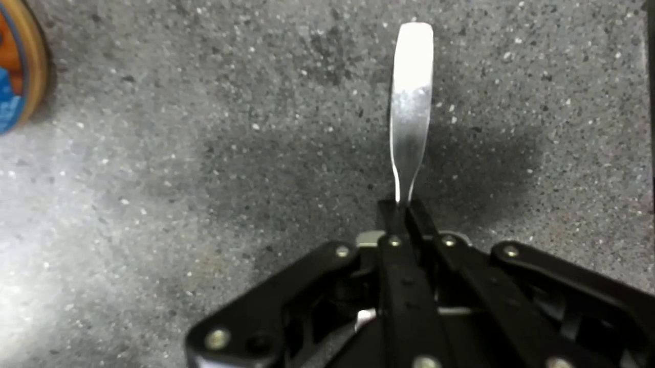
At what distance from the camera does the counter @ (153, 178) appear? About 17.5 centimeters.
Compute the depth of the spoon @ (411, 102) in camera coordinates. About 15.4 centimeters.
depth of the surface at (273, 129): About 16.5 centimeters.
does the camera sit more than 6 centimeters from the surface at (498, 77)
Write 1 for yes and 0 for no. 1
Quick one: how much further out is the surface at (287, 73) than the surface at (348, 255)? About 3.7 centimeters.
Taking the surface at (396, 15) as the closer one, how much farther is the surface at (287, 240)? About 3.9 centimeters.
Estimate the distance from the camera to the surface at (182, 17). About 14.9 centimeters.
